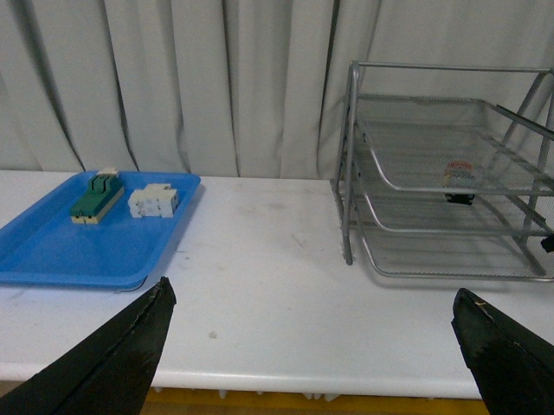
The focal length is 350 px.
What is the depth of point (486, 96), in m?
0.639
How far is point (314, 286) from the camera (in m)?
0.474
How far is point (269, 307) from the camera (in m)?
0.440
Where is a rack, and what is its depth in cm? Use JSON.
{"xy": [351, 173], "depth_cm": 52.9}
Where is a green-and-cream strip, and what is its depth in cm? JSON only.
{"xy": [95, 197], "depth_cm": 62.2}
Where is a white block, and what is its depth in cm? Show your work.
Pixel: (153, 201)
Opposite edges: (128, 201), (178, 200)
Apparent size = sqrt((178 - 128)^2 + (201 - 200)^2) = 50 px
Real size ≈ 8.6 cm
Depth = focal length * real size / apparent size = 350 * 8.6 / 50 = 60.2 cm
